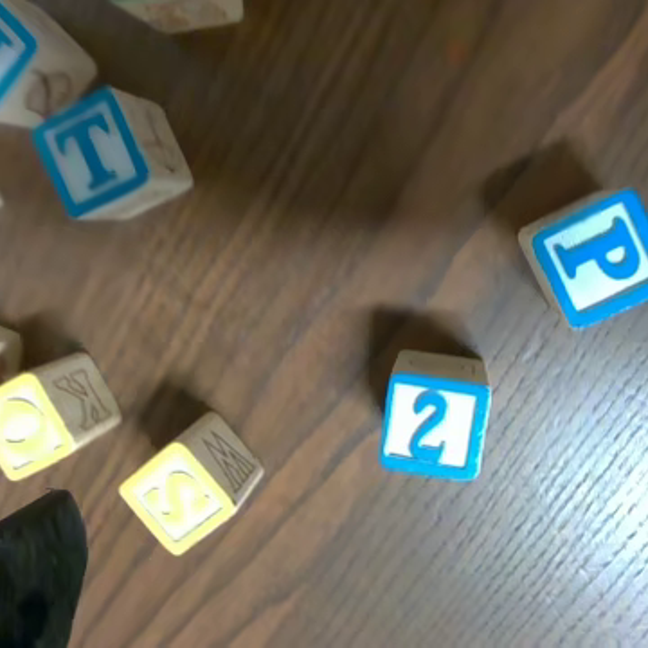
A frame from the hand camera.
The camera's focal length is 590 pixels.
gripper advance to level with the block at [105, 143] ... 105 millimetres
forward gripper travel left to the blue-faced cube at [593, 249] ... 79 millimetres
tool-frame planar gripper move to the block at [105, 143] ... Left: 77 millimetres, up: 48 millimetres
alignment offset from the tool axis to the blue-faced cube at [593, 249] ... Right: 61 millimetres, up: 24 millimetres
